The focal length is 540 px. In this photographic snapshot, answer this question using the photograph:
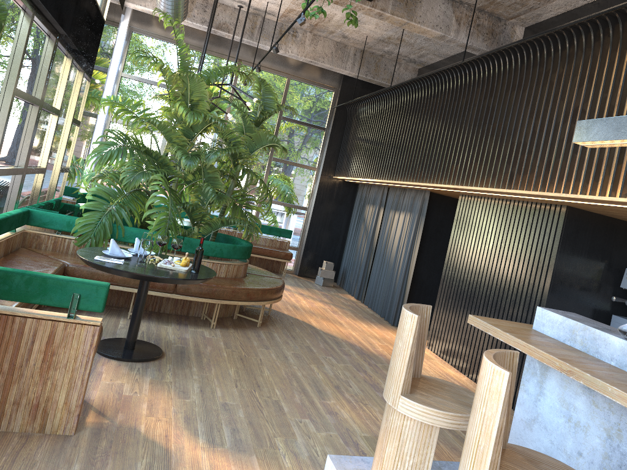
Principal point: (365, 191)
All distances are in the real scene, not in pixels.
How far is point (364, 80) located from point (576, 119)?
6.31m

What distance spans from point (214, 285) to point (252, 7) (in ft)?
17.6

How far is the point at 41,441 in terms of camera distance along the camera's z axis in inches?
113

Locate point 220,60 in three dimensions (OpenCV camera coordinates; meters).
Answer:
(-2.71, -2.45, 10.13)

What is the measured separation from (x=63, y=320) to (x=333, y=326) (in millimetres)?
4363

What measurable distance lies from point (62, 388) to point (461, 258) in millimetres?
4692

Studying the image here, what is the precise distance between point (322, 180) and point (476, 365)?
5590mm

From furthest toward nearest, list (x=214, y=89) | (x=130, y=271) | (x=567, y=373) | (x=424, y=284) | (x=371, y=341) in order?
1. (x=214, y=89)
2. (x=424, y=284)
3. (x=371, y=341)
4. (x=130, y=271)
5. (x=567, y=373)

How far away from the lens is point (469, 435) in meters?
2.10

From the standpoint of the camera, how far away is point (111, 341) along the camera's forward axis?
4.55 meters

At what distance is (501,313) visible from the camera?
18.7 feet

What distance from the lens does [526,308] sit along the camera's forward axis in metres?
5.37

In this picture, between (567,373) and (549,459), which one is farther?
(567,373)

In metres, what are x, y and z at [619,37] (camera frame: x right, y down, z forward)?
(2.02, -1.23, 4.33)

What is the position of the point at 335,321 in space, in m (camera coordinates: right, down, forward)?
(-0.40, 1.76, 7.34)

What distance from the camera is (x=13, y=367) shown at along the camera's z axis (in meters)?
2.90

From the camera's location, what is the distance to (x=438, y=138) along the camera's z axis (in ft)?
22.5

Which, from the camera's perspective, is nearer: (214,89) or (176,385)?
(176,385)

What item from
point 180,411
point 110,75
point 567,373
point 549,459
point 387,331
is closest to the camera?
point 549,459

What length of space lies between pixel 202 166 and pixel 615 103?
4.41 m

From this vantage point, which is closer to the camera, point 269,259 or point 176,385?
point 176,385

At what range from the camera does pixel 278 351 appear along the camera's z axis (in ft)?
17.8

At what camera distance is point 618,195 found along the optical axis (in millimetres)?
4013
